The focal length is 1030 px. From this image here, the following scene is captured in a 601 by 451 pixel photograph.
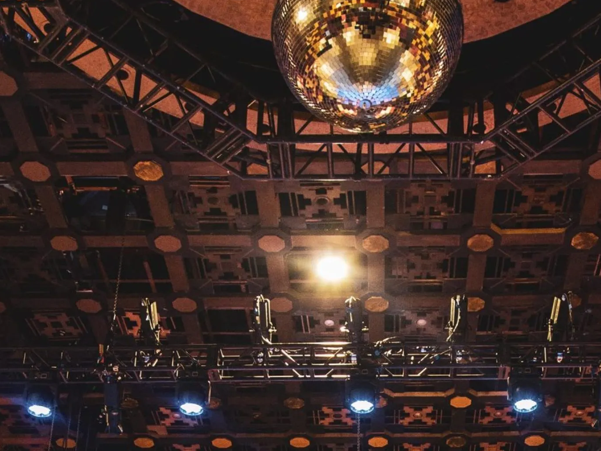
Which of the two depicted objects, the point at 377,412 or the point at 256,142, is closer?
the point at 256,142

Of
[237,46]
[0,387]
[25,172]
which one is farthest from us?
[0,387]

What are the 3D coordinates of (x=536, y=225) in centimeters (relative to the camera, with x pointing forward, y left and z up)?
(855, -199, 0)

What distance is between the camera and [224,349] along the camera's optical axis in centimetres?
911

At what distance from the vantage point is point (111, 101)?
7.67 meters

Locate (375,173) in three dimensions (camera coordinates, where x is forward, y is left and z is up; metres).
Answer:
(7.07, -0.52, 0.36)

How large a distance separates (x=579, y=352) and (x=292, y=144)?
3772 mm

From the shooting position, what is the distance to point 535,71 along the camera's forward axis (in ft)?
21.3

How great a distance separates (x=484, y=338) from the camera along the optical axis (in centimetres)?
938

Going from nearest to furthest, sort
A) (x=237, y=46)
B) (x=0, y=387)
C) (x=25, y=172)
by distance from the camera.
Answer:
(x=237, y=46)
(x=25, y=172)
(x=0, y=387)

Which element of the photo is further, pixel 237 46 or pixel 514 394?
pixel 514 394

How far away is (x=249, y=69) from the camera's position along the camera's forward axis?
22.9 ft

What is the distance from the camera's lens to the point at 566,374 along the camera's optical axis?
30.6 feet

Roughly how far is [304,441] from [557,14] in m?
6.08

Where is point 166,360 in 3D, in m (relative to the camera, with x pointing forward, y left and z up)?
(9.62, 1.24, -1.26)

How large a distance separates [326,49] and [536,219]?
4.62 meters

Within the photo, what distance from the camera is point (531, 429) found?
10.8 meters

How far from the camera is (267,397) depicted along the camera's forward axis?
34.7 ft

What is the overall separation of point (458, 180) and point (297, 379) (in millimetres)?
2527

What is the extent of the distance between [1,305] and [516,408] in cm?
475

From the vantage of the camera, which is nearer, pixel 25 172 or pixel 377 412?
pixel 25 172

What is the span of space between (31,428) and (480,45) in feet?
22.3

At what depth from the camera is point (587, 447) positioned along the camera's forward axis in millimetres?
11023
